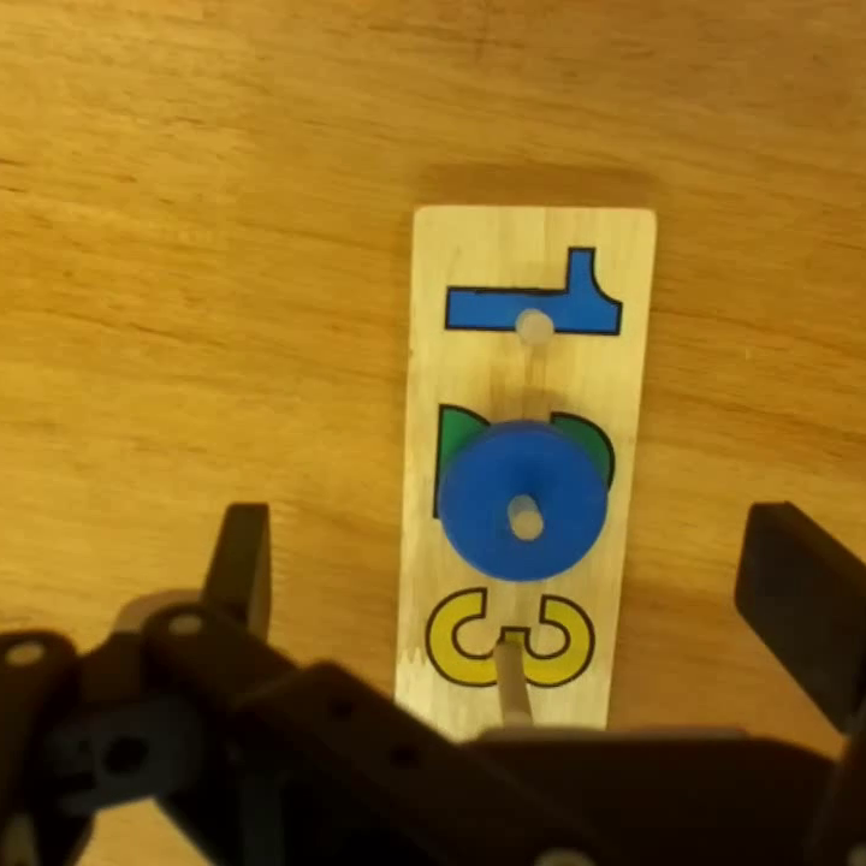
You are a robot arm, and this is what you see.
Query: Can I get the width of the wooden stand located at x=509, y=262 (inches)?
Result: The wooden stand located at x=509, y=262 has a width of 2.1 inches.
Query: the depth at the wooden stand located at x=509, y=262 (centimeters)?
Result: The depth of the wooden stand located at x=509, y=262 is 19.9 centimeters.
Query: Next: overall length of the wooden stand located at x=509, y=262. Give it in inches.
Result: Taking its longest dimension, the wooden stand located at x=509, y=262 measures about 4.0 inches.
